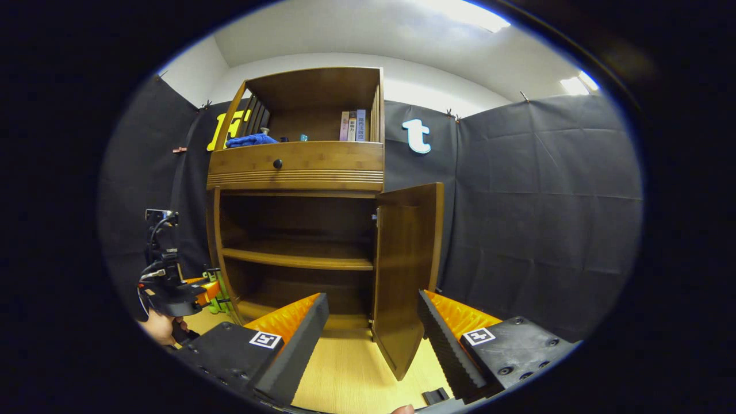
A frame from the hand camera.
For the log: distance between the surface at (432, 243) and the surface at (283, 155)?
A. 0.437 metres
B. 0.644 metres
A
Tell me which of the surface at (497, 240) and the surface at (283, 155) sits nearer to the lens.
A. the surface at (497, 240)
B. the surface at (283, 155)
B
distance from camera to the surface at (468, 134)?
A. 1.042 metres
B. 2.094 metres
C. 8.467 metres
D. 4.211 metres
A
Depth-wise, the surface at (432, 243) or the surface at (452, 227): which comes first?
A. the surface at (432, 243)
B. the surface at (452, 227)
A
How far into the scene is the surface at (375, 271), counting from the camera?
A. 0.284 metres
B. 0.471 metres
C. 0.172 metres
B
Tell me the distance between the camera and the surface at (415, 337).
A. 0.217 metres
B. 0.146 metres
A
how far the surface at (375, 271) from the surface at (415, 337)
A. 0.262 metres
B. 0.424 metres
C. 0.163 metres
A
